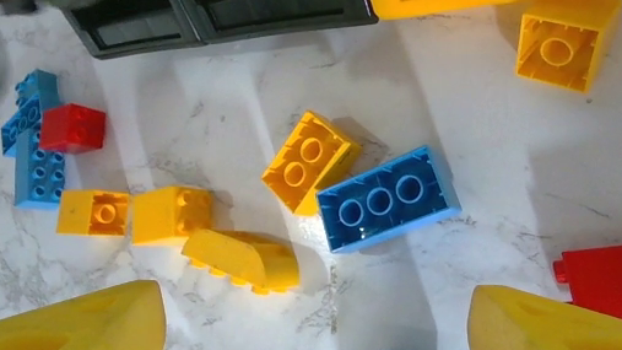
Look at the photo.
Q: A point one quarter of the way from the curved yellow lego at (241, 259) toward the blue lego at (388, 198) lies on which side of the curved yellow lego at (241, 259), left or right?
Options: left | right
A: right
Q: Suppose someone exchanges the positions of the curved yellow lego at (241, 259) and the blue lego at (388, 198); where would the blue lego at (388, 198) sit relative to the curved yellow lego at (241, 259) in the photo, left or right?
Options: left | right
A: left
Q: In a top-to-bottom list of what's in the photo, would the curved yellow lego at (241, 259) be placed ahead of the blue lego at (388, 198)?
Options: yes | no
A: no
